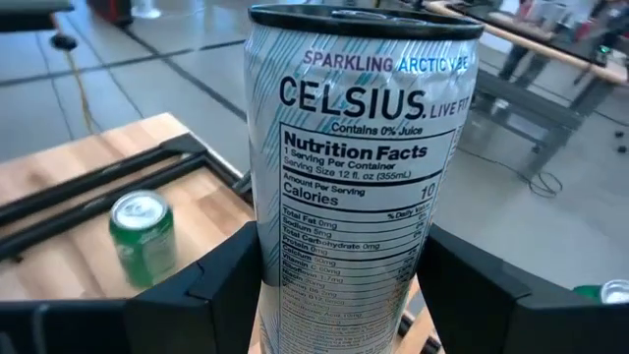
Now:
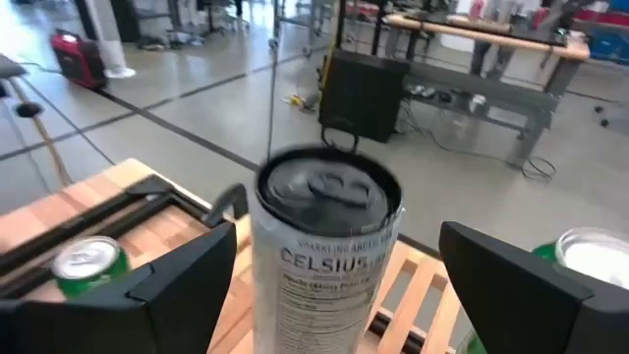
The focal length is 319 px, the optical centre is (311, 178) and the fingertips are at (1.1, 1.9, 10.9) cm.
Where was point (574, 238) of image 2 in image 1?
[618, 287]
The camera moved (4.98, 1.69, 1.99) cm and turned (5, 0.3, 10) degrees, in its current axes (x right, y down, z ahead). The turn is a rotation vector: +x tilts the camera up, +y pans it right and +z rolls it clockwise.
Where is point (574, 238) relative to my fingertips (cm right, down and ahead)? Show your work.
In image 1: (618, 287)
Lens distortion: small
Without the rotation = (618, 287) rotated by (-5, -0.3, -10) degrees = (640, 261)
Disparity in x = 640 − 574 = 66 px
Pixels from centre = 640 − 311 = 329 px
Depth = (focal length × move right − pixels from centre × move ahead) / disparity = (319 × 4.98 − 329 × 1.99) / 66 = (1588.62 − 654.71) / 66 = 933.91 / 66 = 14.2 cm
Right of the camera ≈ 11.9 cm
Down from the camera ≈ 2.7 cm
Offset = (right, down, depth) − fingertips = (11.9, 2.7, 14.2) − (1.1, 1.9, 10.9) = (10.8, 0.8, 3.3) cm
Between the fingers? no
